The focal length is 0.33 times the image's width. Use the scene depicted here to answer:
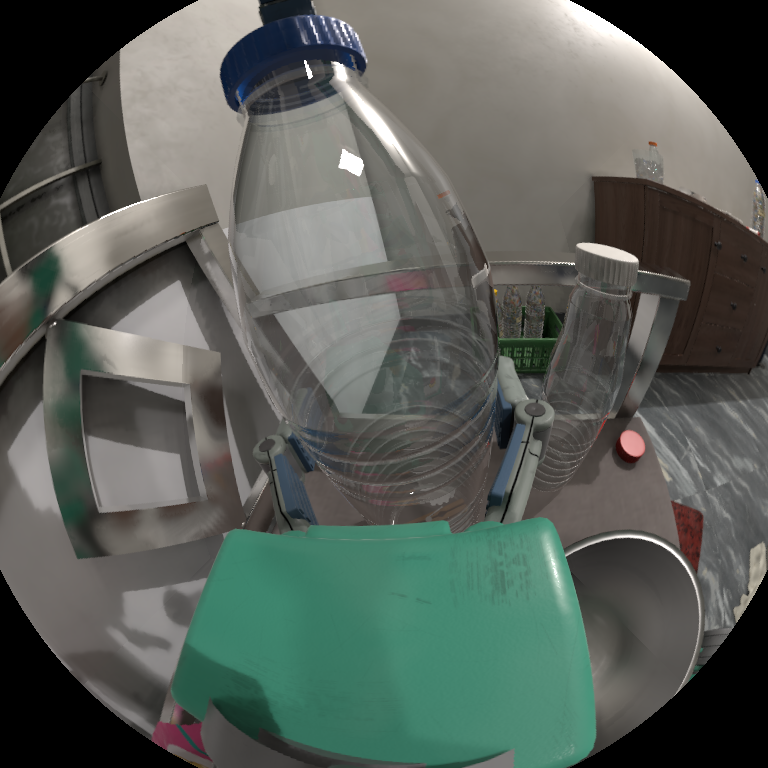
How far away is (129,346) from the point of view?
0.543ft

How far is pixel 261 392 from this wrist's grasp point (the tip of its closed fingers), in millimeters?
393

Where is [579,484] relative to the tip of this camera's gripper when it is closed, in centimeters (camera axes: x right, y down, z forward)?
(21.4, 10.7, 9.0)

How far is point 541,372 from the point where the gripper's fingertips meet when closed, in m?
1.020

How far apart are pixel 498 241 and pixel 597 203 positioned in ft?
1.771

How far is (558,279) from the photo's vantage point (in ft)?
0.621

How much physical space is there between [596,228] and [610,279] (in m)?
1.227

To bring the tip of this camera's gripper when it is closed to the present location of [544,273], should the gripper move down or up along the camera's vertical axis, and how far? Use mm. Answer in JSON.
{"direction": "up", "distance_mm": 110}

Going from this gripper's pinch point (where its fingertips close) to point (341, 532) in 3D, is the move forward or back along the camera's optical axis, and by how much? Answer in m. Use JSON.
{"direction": "back", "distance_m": 0.078}

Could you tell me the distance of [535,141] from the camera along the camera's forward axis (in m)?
0.586

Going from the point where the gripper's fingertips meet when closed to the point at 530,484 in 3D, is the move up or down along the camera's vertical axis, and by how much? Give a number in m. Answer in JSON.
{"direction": "down", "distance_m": 0.022}

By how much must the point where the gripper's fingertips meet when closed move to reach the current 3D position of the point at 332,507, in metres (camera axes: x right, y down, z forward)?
(-0.069, 0.141, 0.153)

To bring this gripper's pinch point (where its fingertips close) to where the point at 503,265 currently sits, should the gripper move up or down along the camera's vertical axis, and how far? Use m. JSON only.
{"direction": "up", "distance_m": 0.115}

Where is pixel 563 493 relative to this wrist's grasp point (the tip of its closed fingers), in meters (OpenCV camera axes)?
(0.190, 0.113, 0.090)

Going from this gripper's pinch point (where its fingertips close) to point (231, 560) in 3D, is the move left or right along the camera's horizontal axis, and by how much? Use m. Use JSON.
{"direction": "left", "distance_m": 0.040}

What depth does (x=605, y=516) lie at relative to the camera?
17.7 cm

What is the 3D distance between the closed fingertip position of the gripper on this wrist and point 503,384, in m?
0.051

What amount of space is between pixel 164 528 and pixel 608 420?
0.552 m

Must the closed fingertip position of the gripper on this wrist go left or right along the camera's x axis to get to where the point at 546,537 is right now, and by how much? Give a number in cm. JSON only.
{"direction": "right", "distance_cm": 2.0}

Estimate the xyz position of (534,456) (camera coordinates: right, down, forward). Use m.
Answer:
(0.048, 0.023, 0.070)
